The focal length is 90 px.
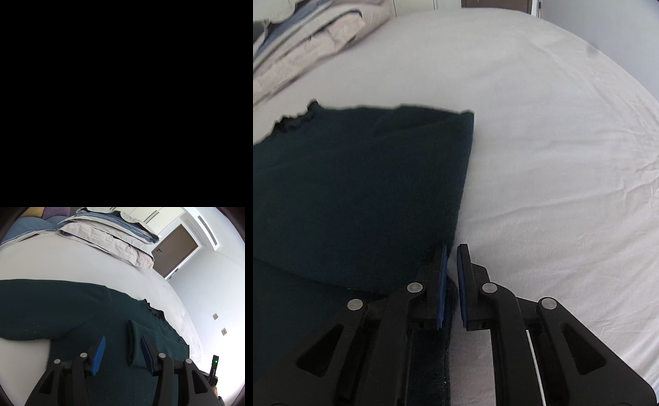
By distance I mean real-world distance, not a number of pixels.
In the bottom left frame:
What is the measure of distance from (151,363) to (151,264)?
620 mm

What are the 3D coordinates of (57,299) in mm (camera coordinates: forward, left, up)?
(136, 115, 24)

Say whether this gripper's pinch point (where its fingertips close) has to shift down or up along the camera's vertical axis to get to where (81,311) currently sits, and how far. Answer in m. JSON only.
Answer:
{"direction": "up", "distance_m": 0.037}

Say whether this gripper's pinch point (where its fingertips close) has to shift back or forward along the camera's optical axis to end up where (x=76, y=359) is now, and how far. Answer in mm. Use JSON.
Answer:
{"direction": "back", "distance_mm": 64}

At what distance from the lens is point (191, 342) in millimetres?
464

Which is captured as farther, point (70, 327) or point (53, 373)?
point (70, 327)

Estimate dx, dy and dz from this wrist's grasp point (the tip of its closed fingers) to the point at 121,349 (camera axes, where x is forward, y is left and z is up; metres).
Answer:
(0.022, 0.002, -0.030)

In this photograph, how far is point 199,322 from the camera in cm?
120.7

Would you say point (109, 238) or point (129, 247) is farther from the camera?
point (129, 247)

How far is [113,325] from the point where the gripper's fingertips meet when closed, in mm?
50

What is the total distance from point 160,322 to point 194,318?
5.116 feet

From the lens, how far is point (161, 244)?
1.857m

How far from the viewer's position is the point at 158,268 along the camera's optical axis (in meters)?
2.337

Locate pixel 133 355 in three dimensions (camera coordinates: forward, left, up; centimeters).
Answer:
(15.3, -1.8, -7.7)

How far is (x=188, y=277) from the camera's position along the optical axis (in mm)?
1756

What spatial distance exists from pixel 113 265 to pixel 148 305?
24.2cm

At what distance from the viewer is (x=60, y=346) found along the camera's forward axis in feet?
0.330

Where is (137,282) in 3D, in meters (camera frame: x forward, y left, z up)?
(0.431, -0.069, 0.146)

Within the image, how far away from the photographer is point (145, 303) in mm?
313

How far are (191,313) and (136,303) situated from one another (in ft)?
5.620

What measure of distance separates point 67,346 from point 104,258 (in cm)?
40.8

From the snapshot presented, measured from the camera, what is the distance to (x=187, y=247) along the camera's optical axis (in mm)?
1683

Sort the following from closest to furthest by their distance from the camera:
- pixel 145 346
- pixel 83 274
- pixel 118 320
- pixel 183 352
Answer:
pixel 145 346 → pixel 118 320 → pixel 83 274 → pixel 183 352

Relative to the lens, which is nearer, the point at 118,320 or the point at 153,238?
the point at 118,320

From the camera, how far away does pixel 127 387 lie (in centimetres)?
11.5

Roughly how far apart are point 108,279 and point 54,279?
173mm

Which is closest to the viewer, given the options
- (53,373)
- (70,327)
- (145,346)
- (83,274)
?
(53,373)
